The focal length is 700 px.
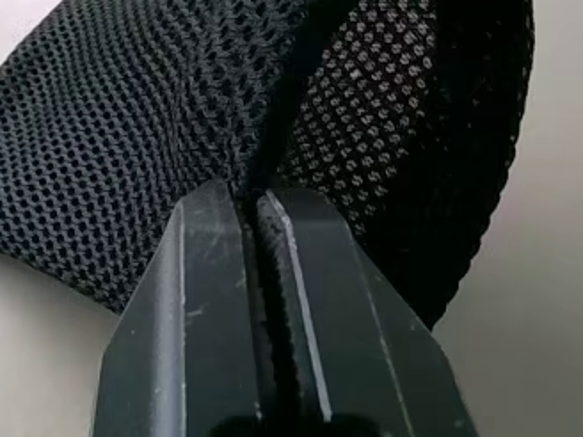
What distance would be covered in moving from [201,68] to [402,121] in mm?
51

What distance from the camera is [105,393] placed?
62 millimetres

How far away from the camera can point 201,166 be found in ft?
0.34

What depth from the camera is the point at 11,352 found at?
167mm

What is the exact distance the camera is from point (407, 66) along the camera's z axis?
142 millimetres

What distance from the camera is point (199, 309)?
6.5cm

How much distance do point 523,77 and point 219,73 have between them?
0.07 m

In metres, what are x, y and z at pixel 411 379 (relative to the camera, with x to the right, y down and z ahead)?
(0.010, 0.014, 0.065)

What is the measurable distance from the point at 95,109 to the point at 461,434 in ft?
0.37

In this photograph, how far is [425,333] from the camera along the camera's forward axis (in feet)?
0.23

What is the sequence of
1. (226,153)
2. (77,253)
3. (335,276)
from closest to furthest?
1. (335,276)
2. (226,153)
3. (77,253)

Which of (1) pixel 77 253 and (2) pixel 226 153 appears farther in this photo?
(1) pixel 77 253

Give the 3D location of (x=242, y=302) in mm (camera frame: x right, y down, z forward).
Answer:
(-5, 8, 67)

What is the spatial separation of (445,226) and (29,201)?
90 mm

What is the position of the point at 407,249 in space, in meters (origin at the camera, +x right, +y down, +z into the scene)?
(0.022, 0.006, 0.141)

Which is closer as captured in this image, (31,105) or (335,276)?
(335,276)

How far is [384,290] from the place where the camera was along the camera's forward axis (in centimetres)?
7.2

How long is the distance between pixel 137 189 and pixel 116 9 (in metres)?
0.05

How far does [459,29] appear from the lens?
138 mm

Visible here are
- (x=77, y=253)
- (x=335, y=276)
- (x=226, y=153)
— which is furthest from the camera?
(x=77, y=253)

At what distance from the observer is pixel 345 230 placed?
80 mm
